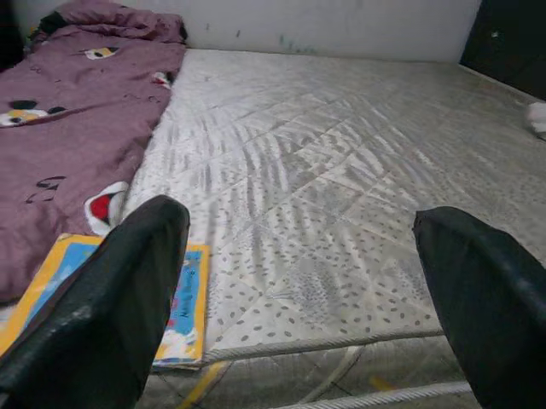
Prompt: What distance separates the point at (455, 273) from the camera?
Response: Looking through the camera, the point at (455, 273) is about 3.2 in away.

Prompt: Judging from the image, how far is the point at (322, 148) from the point at (398, 159)?
Response: As the crow flies, the point at (322, 148) to the point at (398, 159) is 6.6 in.

Prompt: What's the depth to the point at (322, 148)?
Response: From the lens, the point at (322, 148) is about 30.1 in away.

Prompt: Estimate depth: the point at (127, 21).
Response: From the viewpoint of this photo, the point at (127, 21) is 49.5 in away.

Prompt: In this photo, does the point at (363, 364) lie less than 8 in from the point the shot was taken from? True or false?
Response: False.

Prompt: What depth would a depth sensor at the camera report for the point at (478, 267)?
Response: Relative to the camera, the point at (478, 267) sits at a depth of 2.9 in.

